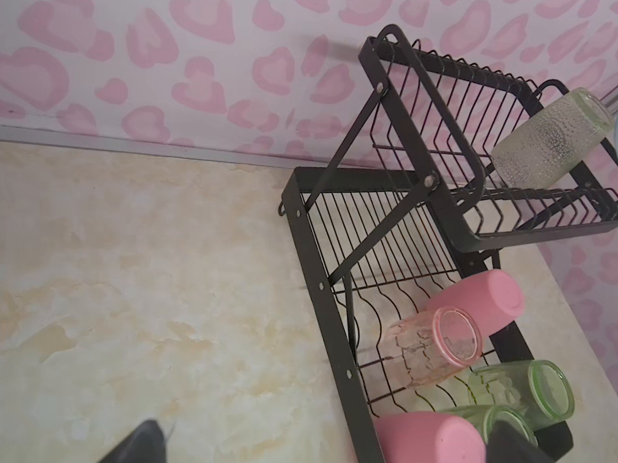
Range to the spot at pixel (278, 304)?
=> About 43 centimeters.
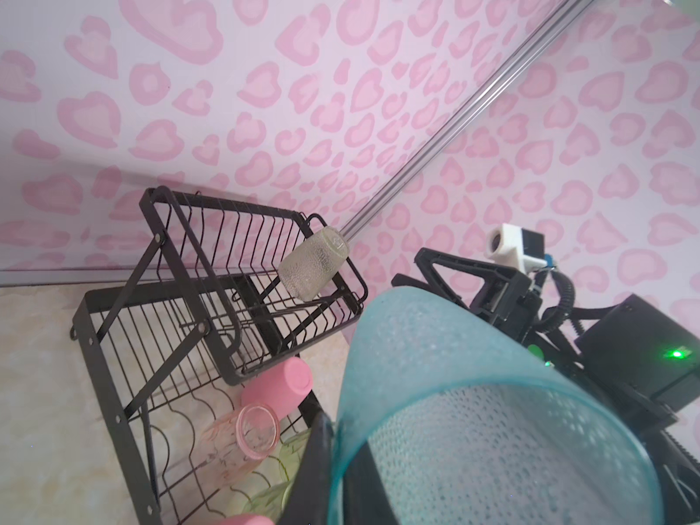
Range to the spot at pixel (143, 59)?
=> About 30 centimeters.
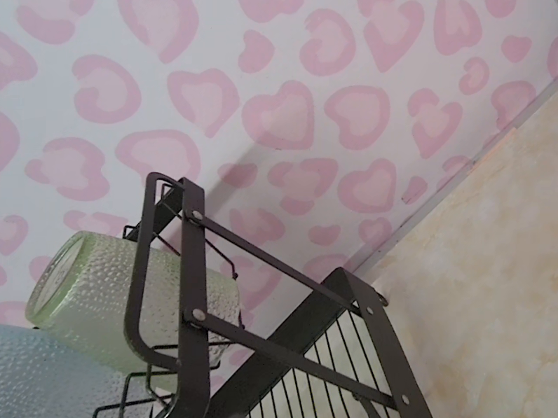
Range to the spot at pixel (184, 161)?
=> About 51 centimeters.
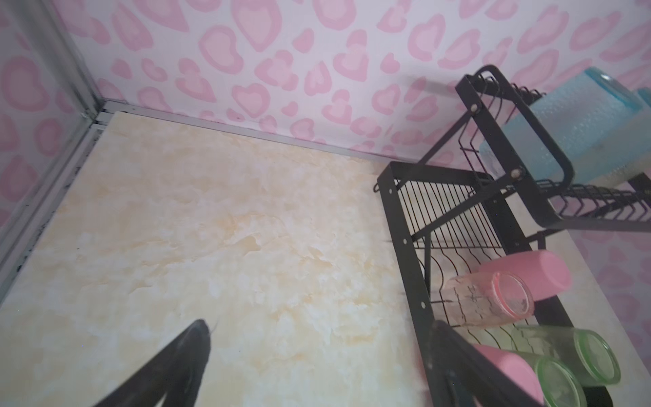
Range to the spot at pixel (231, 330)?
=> About 31 centimeters.
